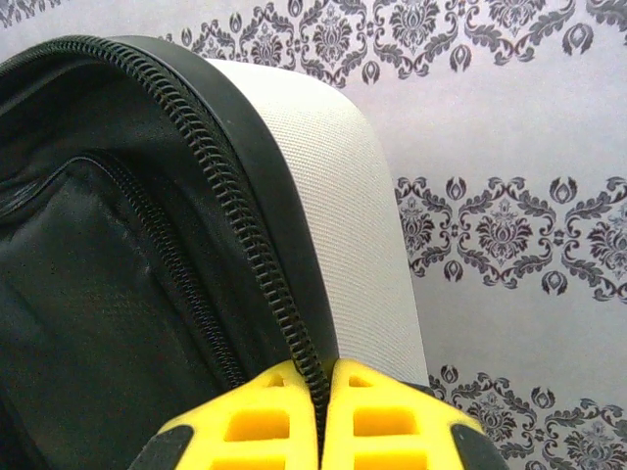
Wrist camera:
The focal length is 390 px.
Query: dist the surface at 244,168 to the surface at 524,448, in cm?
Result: From the surface at 244,168 to the surface at 524,448 it is 28.6 centimeters.
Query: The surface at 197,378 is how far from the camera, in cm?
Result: The distance between the lens and the surface at 197,378 is 12.5 centimeters.
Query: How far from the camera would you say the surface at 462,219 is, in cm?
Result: The surface at 462,219 appears at a camera distance of 24.7 centimeters.
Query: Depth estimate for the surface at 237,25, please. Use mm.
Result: The z-distance from the camera to the surface at 237,25 is 315 millimeters.
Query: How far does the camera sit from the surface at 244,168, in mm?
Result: Looking through the camera, the surface at 244,168 is about 71 millimeters away.
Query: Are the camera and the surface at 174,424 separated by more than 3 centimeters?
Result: Yes.
